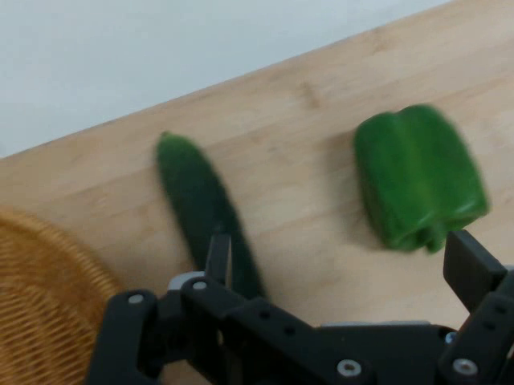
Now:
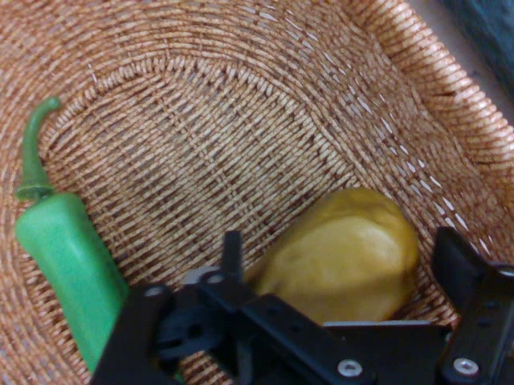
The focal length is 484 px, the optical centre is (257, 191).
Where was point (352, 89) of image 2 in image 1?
hidden
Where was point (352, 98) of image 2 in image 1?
hidden
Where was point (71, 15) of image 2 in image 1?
out of view
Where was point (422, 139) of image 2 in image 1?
out of view
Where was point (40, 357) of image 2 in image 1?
out of view
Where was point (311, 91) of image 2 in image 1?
hidden
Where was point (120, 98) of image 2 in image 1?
out of view
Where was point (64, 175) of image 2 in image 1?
out of view
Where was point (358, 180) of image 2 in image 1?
out of view
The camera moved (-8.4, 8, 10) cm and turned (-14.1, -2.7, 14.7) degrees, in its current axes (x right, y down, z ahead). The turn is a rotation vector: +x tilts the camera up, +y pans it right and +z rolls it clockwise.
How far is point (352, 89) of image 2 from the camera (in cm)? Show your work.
Same point in image 1: hidden, so can't triangulate
Estimated depth ≈ 20.8 cm
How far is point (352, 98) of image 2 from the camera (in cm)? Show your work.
Same point in image 1: hidden, so can't triangulate
Estimated depth ≈ 21.1 cm
